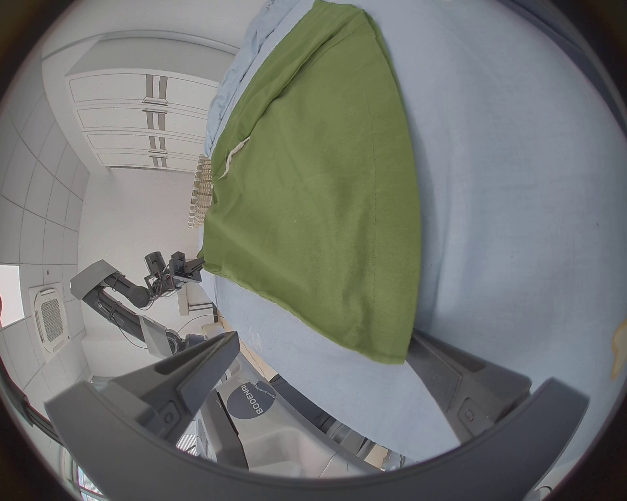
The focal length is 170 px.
<question>Pick the farther one: the surface at <245, 230> or the surface at <405, 329>.</question>
<answer>My answer is the surface at <245, 230>.</answer>
<question>Could you estimate how far the surface at <273, 99> is from the camera? I need it in inches. A rough figure will do.</question>
<answer>7 inches.</answer>
<question>Range to the surface at <411, 130>? I need it in inches. A rough figure will do.</question>
<answer>That's 3 inches.</answer>
<question>Camera distance of the surface at <268, 245>? I need it in inches. A rough figure will do.</question>
<answer>Roughly 6 inches from the viewpoint.</answer>
